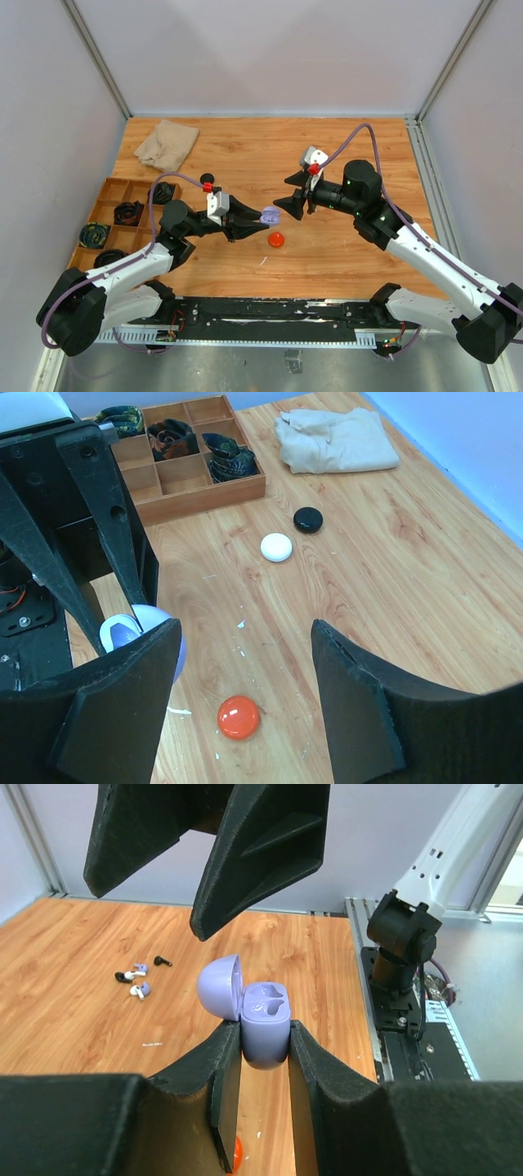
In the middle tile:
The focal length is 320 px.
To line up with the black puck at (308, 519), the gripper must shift right.
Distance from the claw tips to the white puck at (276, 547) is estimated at 35.3 cm.
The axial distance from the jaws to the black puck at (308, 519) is 33.9 cm.
